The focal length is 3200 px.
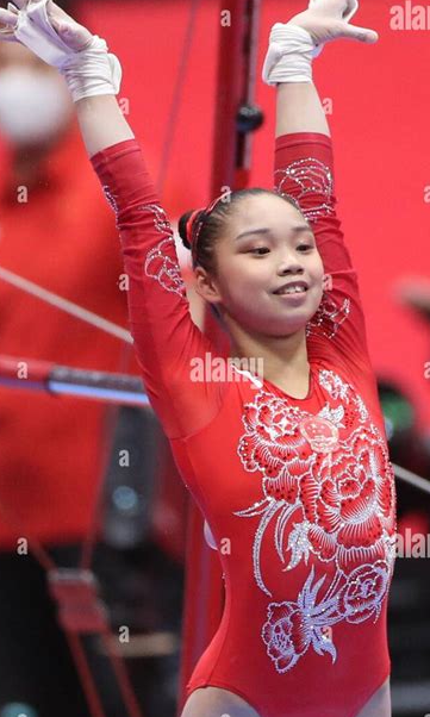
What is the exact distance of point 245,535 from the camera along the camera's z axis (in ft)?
10.3

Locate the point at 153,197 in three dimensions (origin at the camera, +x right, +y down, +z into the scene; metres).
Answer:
(-0.06, -0.16, 3.22)

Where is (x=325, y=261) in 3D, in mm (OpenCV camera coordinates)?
(119, -104, 3435)

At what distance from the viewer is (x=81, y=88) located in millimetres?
3219

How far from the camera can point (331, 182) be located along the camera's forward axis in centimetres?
346

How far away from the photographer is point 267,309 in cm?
319

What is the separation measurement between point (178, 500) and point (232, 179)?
1145mm

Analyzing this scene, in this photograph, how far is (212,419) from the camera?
125 inches

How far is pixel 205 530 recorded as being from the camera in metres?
3.40

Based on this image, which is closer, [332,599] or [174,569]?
[332,599]

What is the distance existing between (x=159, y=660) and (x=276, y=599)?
2692 mm

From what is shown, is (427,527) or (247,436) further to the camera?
(427,527)

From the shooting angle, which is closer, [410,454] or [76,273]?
[76,273]

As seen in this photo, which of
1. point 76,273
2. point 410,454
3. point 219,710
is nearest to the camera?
point 219,710

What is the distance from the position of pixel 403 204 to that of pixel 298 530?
2988 millimetres

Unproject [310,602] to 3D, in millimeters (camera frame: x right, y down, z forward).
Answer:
(94, 241, 3169)

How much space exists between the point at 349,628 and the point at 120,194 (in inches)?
19.3

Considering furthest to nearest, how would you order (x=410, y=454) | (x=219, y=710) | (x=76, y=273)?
(x=410, y=454)
(x=76, y=273)
(x=219, y=710)

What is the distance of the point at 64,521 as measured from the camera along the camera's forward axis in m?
5.78

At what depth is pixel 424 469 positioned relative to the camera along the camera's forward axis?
6.20 metres

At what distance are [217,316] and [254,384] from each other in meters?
0.27

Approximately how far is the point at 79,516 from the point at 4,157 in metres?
0.79

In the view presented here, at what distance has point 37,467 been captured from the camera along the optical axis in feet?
19.1
